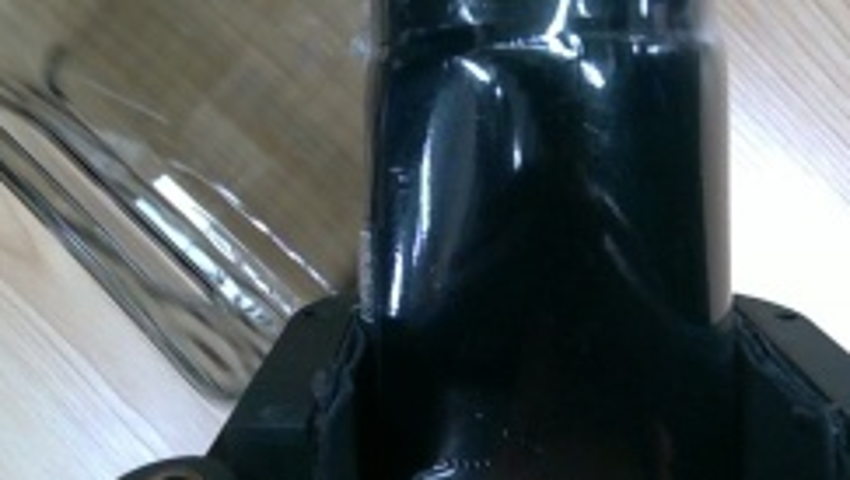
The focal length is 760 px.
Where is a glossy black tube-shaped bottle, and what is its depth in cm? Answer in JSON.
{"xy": [547, 474], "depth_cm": 8.1}
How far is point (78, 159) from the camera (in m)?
0.245
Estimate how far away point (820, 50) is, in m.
0.205
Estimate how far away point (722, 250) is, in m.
0.087
